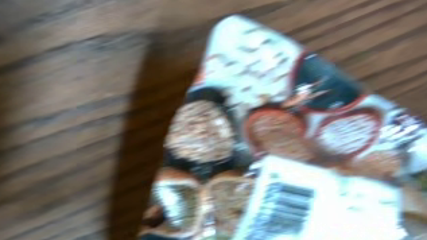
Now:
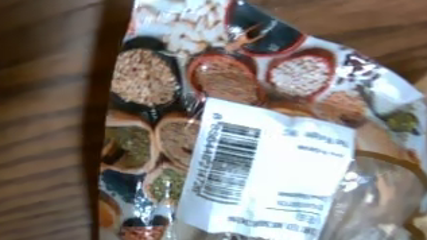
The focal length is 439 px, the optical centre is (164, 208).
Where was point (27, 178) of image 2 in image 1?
out of view
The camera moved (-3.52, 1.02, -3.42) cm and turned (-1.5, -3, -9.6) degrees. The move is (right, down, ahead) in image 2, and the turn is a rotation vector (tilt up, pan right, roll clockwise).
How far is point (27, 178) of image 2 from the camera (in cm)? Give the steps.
Match in image 1: out of view, so can't triangulate
Depth by eye ≈ 13.9 cm
